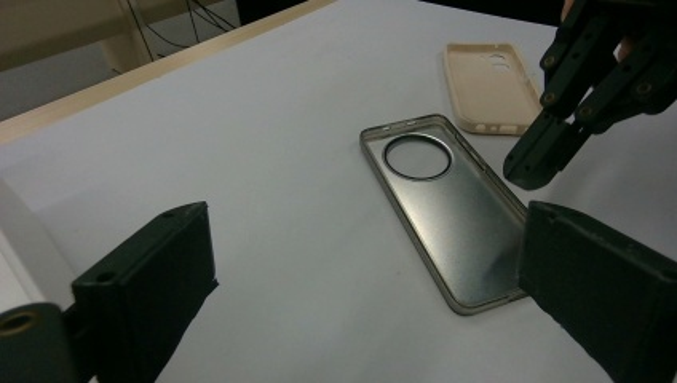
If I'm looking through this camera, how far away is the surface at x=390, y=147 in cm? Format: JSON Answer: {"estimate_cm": 29.4}
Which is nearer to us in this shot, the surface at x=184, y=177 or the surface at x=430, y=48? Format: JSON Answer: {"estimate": "surface at x=184, y=177"}
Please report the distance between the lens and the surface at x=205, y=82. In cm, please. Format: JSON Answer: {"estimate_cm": 38.7}
